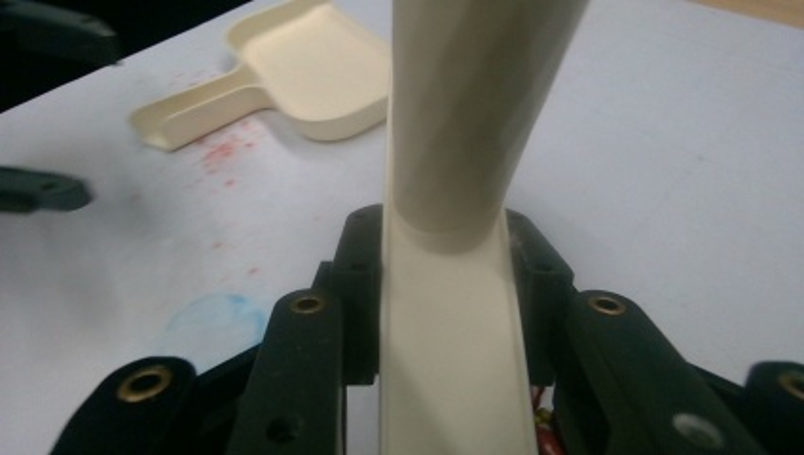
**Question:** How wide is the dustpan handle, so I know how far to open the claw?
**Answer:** 3.0 centimeters.

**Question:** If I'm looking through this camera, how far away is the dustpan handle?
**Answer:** 25.6 centimeters.

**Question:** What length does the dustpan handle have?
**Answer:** 8.2 centimeters.

